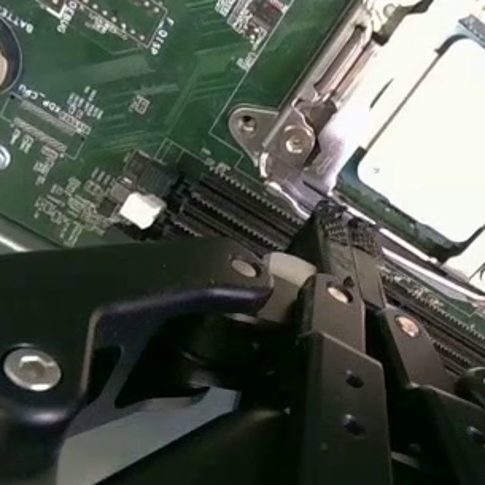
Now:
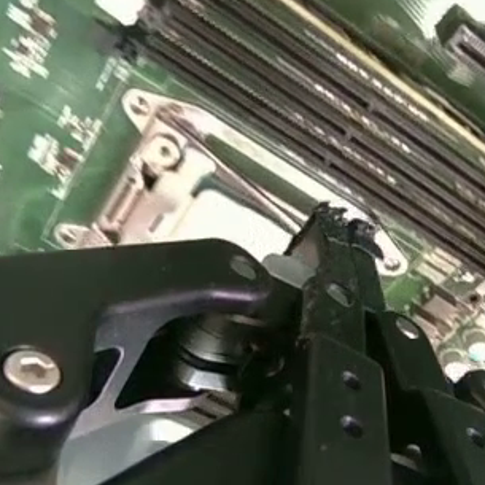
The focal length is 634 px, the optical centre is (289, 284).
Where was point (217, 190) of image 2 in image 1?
[473, 39]
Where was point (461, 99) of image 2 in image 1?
out of view
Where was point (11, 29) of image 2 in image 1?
out of view
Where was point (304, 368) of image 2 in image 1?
on the gripper
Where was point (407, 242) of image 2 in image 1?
out of view
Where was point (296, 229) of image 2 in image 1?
out of view
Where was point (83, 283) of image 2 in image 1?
on the gripper
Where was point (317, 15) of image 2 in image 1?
out of view
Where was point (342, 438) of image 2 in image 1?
on the gripper
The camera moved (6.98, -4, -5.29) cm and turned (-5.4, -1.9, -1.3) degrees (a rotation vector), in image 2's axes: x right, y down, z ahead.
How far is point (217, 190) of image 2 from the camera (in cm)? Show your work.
Match in image 1: (473, 39)
Lens distortion: small
Without the rotation = (473, 39) rotated by (5.4, 1.9, 1.3) degrees = (511, -31)
Parallax in x = 511 - 217 = 294 px
Pixels from centre = 511 - 289 = 222 px
Depth = (focal length · move right - pixels from centre · move ahead) / parallax = (634 · 6.98 - 222 · (-5.29)) / 294 = (4425.32 - (-1174.38)) / 294 = 5599.7 / 294 = 19.0 cm
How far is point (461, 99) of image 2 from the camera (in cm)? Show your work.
Match in image 1: out of view, so can't triangulate
Depth by eye ≈ 17.4 cm
